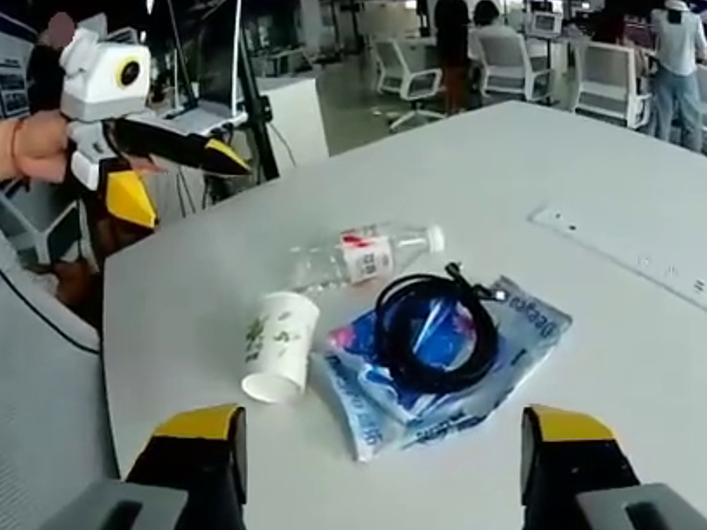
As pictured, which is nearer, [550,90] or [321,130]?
[321,130]

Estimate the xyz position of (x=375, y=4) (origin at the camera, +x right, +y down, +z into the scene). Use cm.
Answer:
(26.8, -397.1, 455.7)

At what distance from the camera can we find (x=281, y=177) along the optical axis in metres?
0.722

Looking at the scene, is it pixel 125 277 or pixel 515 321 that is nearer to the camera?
pixel 515 321

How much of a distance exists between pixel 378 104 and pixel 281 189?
3.647 metres

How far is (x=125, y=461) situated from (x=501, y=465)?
324 millimetres

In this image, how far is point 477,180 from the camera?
22.81 inches

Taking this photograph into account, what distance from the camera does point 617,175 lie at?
0.530 metres

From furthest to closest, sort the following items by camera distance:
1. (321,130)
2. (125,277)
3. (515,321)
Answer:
(321,130), (125,277), (515,321)

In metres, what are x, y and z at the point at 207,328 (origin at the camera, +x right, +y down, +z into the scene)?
(-0.169, 0.074, 0.394)

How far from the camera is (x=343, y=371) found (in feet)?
0.927

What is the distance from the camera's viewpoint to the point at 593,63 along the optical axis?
1.782 metres

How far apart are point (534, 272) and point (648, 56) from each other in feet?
9.726

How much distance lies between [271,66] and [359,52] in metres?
1.364

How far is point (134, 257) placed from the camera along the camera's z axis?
22.22 inches

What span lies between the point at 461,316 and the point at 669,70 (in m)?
2.692

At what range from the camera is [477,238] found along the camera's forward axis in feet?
1.478

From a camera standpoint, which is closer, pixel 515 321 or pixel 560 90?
pixel 515 321

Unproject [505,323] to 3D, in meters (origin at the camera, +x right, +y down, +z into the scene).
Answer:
(0.140, 0.055, 0.317)

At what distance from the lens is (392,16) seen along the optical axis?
4673 mm

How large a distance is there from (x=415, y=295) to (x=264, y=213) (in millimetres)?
367

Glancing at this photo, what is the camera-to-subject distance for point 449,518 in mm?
199

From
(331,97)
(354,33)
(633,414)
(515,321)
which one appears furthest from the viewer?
(354,33)
